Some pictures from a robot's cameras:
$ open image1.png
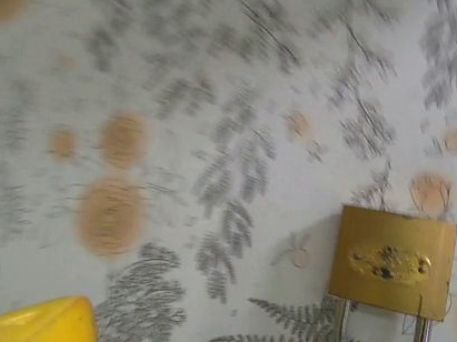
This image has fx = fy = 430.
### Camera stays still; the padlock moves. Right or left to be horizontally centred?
Left.

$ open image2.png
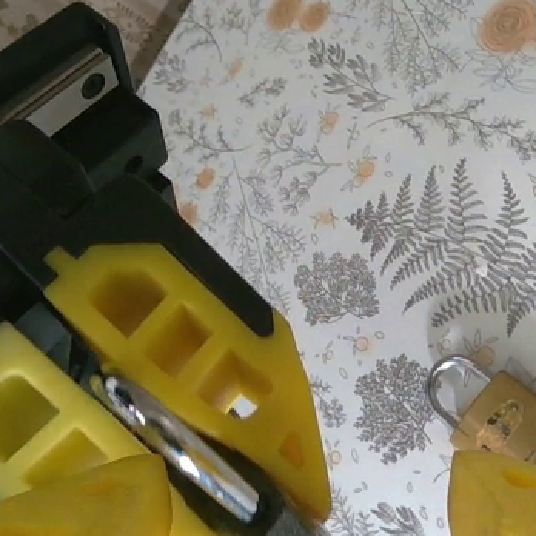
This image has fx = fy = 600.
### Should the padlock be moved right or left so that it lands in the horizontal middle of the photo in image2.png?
Left.

